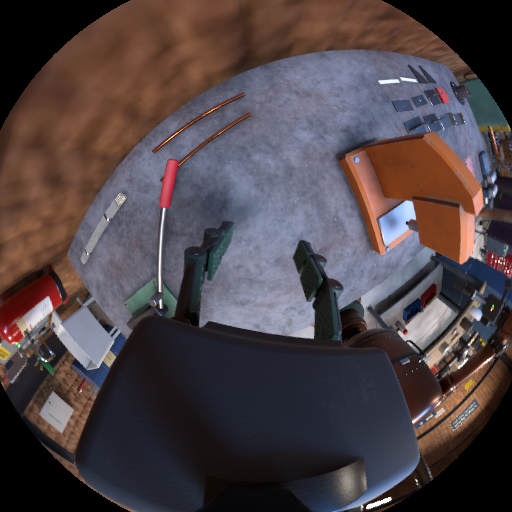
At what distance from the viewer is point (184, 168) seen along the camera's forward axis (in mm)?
339

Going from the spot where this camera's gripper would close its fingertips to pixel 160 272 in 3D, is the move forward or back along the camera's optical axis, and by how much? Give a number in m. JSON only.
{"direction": "forward", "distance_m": 0.217}

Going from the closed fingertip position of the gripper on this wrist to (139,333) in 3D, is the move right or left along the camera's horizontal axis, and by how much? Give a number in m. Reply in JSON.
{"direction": "left", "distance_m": 0.040}

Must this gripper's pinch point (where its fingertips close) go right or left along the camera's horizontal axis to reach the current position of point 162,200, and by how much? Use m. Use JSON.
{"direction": "left", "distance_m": 0.211}

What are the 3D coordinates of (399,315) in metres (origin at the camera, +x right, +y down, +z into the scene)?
(1.620, 0.672, 1.381)

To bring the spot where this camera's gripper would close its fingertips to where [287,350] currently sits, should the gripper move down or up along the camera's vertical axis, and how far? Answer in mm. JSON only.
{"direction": "down", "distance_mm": 35}

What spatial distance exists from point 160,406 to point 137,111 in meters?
0.502

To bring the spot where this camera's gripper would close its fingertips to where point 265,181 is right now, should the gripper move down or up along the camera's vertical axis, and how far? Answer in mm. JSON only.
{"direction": "up", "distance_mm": 156}

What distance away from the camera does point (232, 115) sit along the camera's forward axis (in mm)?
297

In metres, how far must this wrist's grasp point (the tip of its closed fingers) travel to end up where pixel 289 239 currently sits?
0.241

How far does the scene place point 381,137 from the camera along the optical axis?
29.7cm

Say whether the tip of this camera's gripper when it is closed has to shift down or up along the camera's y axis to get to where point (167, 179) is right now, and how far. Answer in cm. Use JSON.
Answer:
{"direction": "up", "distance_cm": 15.4}

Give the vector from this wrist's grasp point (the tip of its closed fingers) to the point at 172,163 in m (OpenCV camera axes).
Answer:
(-0.184, -0.186, 0.125)

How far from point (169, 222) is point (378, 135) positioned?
59.9 cm

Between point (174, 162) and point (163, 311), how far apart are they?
389 mm

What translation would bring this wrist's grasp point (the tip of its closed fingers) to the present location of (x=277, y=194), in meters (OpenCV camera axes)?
(0.039, -0.129, 0.193)

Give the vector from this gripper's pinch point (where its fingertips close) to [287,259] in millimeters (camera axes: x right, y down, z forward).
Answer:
(68, 16, 246)

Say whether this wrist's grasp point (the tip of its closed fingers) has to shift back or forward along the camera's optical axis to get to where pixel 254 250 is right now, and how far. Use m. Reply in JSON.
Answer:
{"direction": "forward", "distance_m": 0.238}

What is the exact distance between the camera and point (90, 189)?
34.2 centimetres

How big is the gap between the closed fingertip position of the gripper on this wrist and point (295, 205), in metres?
0.242
